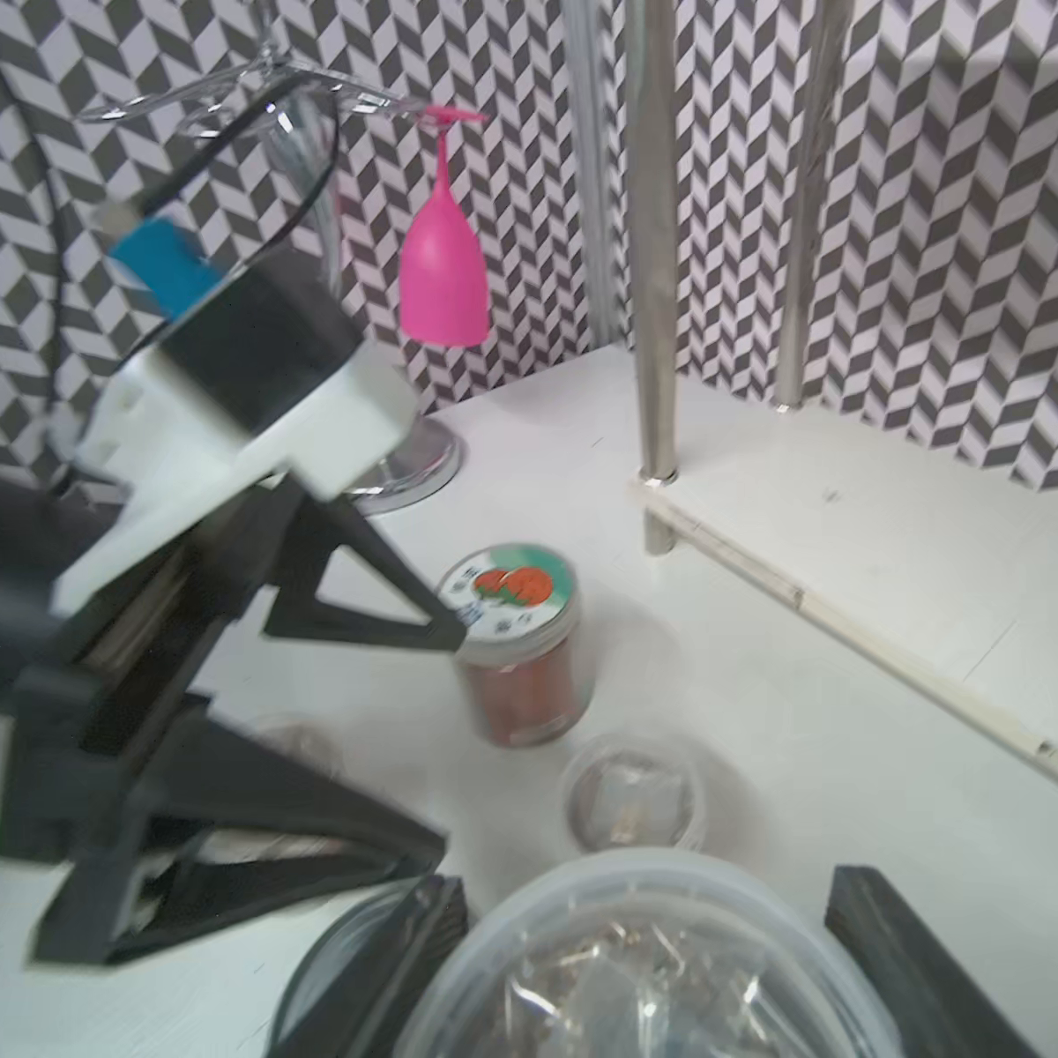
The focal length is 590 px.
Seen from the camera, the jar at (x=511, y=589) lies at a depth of 328 millimetres.
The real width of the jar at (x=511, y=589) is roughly 67 millimetres.
